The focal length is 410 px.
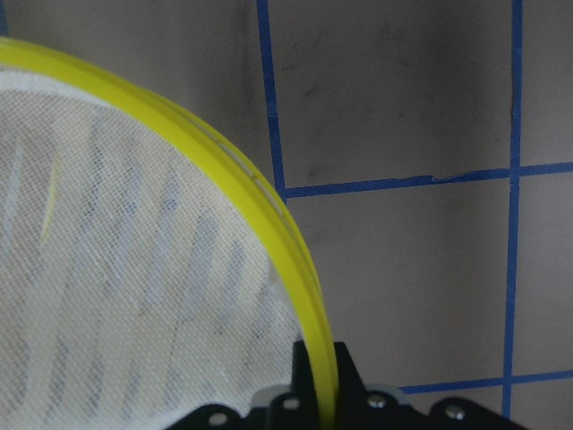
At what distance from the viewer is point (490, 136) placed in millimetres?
409

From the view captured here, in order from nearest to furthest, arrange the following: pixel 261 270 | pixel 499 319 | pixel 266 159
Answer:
1. pixel 261 270
2. pixel 266 159
3. pixel 499 319

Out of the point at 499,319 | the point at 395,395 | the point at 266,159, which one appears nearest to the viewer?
the point at 395,395

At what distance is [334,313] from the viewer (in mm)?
449

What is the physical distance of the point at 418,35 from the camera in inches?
15.22

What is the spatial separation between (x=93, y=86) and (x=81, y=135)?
4.2 cm

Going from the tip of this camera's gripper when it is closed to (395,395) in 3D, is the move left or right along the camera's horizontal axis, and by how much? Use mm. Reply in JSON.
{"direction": "right", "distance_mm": 19}

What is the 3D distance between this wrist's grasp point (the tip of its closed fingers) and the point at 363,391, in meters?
0.043

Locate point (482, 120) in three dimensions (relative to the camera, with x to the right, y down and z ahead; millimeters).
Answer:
(186, -90, 405)

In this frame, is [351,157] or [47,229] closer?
[47,229]

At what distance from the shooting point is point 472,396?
47.5 centimetres

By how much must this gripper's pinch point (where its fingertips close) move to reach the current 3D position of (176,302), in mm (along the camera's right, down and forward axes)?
(-57, -24, 5)

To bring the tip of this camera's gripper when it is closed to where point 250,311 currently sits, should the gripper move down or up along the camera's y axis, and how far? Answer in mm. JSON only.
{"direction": "up", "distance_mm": 22}

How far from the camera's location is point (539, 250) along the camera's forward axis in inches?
17.19

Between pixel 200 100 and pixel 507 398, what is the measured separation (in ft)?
1.553

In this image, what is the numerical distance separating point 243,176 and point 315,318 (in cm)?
4.7

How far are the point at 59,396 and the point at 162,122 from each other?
0.129 metres

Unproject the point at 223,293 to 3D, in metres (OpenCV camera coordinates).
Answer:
(-0.027, 0.031, 0.160)

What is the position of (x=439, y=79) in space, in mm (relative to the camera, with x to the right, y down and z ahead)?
(141, -127, 396)

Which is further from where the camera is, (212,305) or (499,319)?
(499,319)

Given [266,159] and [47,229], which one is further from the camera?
[266,159]

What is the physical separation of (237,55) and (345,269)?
9.40 inches

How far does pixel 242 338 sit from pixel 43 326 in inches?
3.28

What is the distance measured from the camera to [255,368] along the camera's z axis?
16.1 cm

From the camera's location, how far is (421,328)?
45.4 centimetres

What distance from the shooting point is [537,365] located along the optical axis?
46.7 centimetres

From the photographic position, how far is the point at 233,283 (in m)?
0.158
